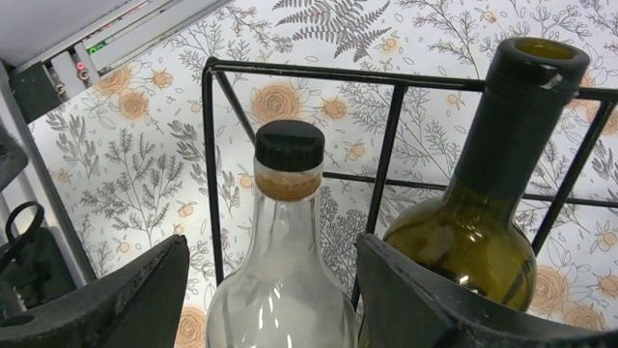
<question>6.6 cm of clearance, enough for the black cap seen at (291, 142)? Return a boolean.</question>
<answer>True</answer>
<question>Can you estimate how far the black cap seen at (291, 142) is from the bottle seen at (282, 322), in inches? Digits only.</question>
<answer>3.9</answer>
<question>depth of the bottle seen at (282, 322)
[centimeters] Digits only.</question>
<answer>21.3</answer>
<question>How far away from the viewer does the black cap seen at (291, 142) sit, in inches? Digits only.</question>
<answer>6.5</answer>
